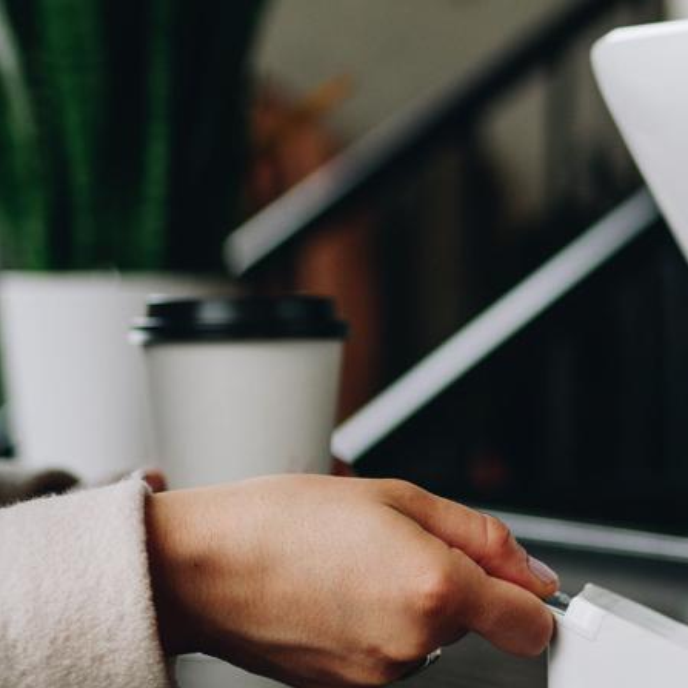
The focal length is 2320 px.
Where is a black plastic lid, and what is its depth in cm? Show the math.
Position in the image: (239, 319)
Endpoints: (136, 320), (342, 320)
Apparent span = 342 − 136 = 206 px
Real span ≈ 8.9 cm
Distance from the camera = focal length × real span ÷ apparent span = 2320 × 8.9 ÷ 206 = 100.2 cm
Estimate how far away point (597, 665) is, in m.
0.770
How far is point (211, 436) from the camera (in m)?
0.997
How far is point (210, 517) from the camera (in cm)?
76.5
